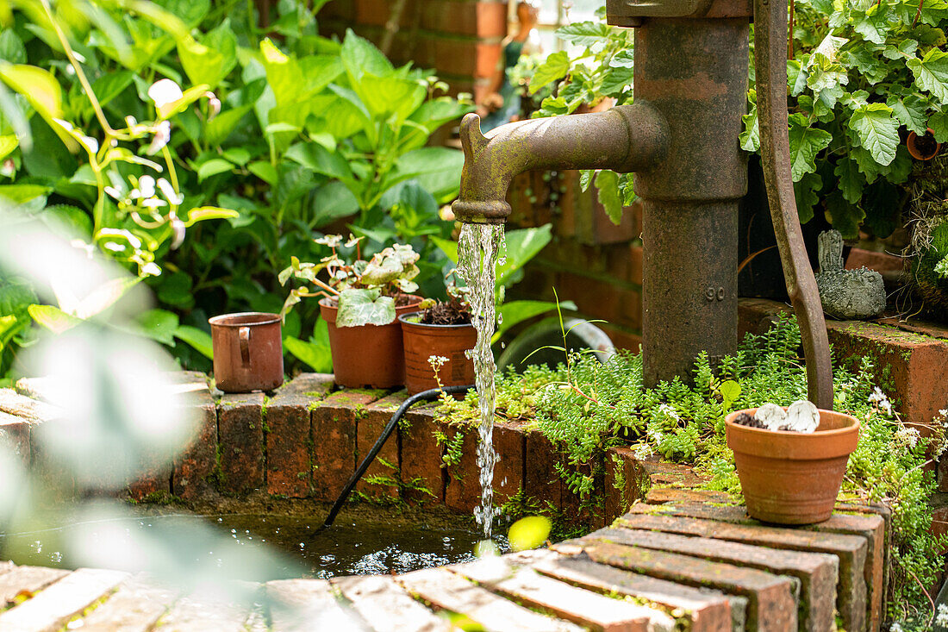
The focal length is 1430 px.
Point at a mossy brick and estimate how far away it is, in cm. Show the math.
Location: (771, 538)
Edges: (633, 506), (870, 580)
Size in pixels = sqrt((870 - 633)^2 + (580 - 506)^2) = 248 px
Real size: about 22.4 cm
Depth = focal length * real size / size in pixels = 1430 * 22.4 / 248 = 129.2 cm
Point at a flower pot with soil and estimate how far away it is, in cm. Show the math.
Location: (361, 309)
Edges: (339, 235), (380, 387)
Size in pixels = sqrt((380 - 339)^2 + (387 - 235)^2) = 157 px
Real size: about 19.8 cm
Depth = focal length * real size / size in pixels = 1430 * 19.8 / 157 = 180.3 cm
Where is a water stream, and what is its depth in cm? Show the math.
Location: (483, 358)
Edges: (477, 224), (489, 537)
Size in pixels = sqrt((489 - 477)^2 + (537 - 224)^2) = 313 px
Real size: about 34.9 cm
Depth = focal length * real size / size in pixels = 1430 * 34.9 / 313 = 159.4 cm
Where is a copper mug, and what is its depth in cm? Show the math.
Location: (247, 351)
Edges: (240, 313), (253, 390)
Size in pixels = sqrt((253 - 240)^2 + (390 - 313)^2) = 78 px
Real size: about 9.6 cm
Depth = focal length * real size / size in pixels = 1430 * 9.6 / 78 = 176.0 cm
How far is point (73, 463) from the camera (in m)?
1.667
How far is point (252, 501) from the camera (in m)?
1.711
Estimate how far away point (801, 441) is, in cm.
128.2
